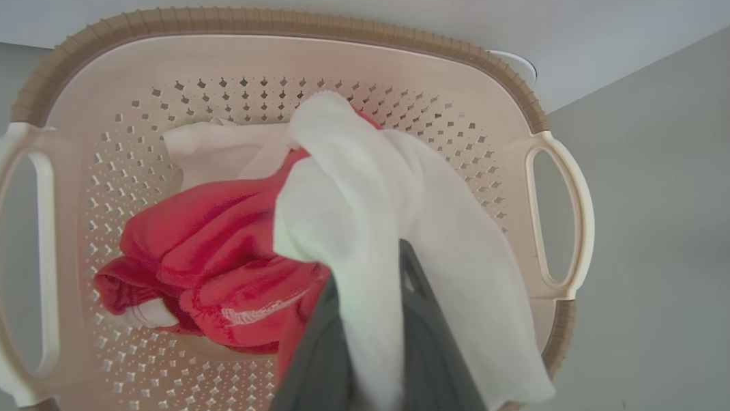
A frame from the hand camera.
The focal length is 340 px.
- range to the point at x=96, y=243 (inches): 7.4
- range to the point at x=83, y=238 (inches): 7.1
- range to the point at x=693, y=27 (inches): 6.8
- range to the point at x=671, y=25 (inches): 6.7
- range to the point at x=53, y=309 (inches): 6.3
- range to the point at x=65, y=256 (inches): 6.6
